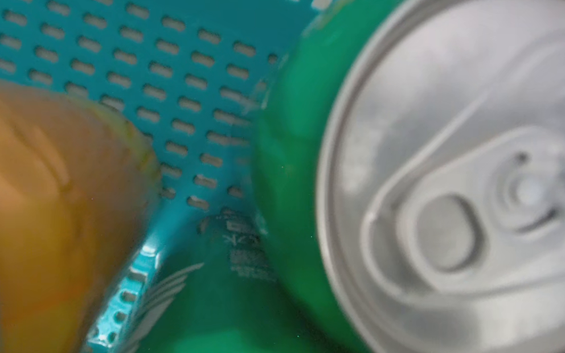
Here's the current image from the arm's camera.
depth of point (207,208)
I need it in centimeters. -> Approx. 16.2 centimeters
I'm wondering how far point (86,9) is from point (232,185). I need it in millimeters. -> Approx. 91 millimeters
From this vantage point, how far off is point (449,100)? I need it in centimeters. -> Approx. 5.3 centimeters
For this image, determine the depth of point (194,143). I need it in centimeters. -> Approx. 15.8 centimeters
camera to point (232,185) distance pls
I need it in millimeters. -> Approx. 164 millimeters
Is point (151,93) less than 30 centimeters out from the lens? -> Yes
